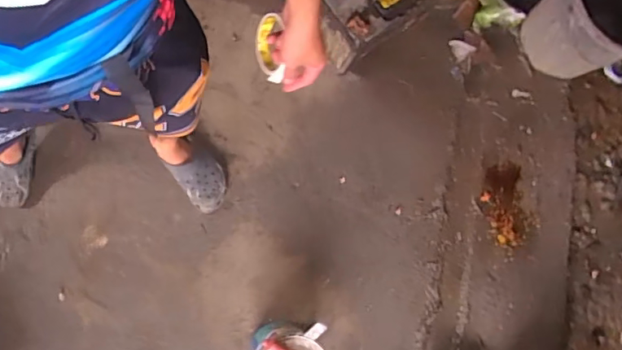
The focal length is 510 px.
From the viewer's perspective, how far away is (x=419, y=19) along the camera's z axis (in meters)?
1.475

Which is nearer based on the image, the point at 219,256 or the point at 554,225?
the point at 219,256

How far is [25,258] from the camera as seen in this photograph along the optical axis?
1.202 m

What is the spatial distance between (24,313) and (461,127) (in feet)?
4.045

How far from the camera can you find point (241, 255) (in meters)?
1.297

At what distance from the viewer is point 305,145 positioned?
1395 millimetres

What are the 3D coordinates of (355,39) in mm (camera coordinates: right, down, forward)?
(102, -324, 1252)

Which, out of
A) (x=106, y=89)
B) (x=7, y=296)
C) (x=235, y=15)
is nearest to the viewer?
(x=106, y=89)

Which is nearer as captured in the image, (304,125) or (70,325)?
(70,325)

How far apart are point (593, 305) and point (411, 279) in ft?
1.655

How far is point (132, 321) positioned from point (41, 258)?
27.8 cm

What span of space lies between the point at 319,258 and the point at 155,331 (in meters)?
0.451

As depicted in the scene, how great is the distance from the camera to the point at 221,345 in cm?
125.2

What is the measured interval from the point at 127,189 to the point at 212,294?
1.142 ft

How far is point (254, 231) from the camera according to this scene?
131.6cm

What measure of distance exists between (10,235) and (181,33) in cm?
85.9

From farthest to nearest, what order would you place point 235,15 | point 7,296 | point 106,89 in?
point 235,15, point 7,296, point 106,89

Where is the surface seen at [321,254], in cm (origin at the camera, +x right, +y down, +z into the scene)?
(2.3, 20.9, 132.8)

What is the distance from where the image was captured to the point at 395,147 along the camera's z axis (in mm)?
1426

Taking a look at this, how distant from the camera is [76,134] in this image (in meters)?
1.287

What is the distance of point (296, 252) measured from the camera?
1.321 m

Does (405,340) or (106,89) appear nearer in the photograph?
(106,89)

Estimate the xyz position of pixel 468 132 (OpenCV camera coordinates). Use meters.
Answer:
(0.428, -0.115, 1.453)
